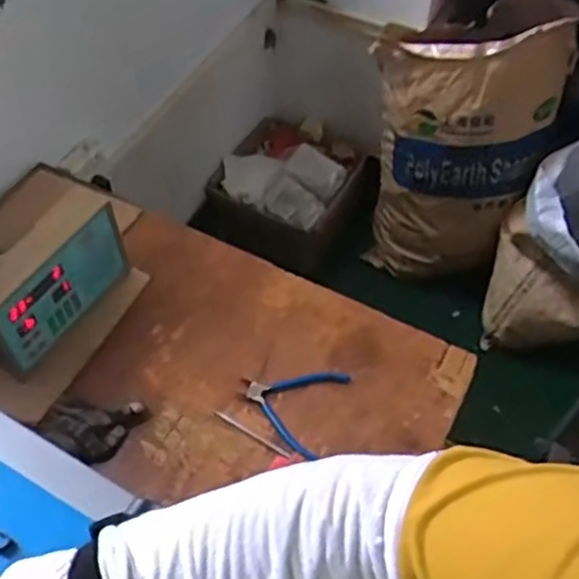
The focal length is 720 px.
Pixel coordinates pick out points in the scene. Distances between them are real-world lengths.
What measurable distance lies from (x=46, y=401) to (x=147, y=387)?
12.9 centimetres

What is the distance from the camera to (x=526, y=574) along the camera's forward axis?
0.875 feet

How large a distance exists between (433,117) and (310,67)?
1.417 feet

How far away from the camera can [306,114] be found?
180.0 cm

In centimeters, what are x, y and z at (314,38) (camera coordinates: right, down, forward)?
(5.7, -58.0, 167.7)

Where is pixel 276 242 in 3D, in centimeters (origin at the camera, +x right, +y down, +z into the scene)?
(-3.0, -11.2, 172.4)

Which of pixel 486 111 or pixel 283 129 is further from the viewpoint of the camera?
pixel 283 129

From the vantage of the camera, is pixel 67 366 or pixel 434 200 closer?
pixel 67 366

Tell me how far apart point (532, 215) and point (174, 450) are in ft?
3.167

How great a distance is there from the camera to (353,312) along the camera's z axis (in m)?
1.013

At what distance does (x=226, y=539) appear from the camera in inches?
14.18

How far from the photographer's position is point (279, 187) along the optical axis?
1.775m

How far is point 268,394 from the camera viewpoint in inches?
37.38

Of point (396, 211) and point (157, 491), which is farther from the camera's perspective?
point (396, 211)

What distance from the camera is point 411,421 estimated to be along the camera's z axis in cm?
93.2

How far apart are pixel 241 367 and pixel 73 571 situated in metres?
0.608

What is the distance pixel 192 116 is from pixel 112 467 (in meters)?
1.147

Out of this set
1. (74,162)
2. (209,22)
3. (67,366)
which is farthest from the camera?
(209,22)

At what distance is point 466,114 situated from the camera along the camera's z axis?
139.0cm

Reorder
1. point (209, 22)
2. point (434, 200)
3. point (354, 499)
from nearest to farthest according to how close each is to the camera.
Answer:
point (354, 499), point (434, 200), point (209, 22)

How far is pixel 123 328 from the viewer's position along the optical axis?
1011 millimetres

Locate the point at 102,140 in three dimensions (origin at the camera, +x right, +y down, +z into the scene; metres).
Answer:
(-0.336, -0.267, 1.295)

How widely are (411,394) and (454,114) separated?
26.31 inches
